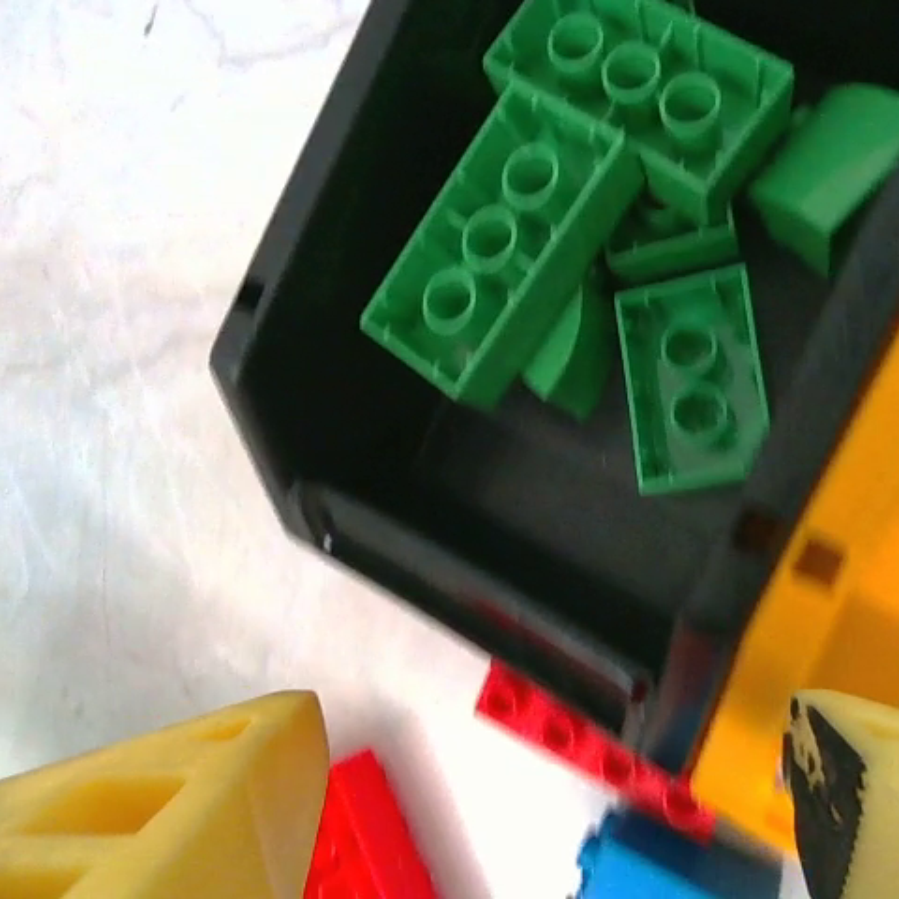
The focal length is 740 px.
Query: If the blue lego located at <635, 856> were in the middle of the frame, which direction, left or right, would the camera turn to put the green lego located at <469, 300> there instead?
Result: Left.
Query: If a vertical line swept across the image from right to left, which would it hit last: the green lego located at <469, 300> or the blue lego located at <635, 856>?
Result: The green lego.
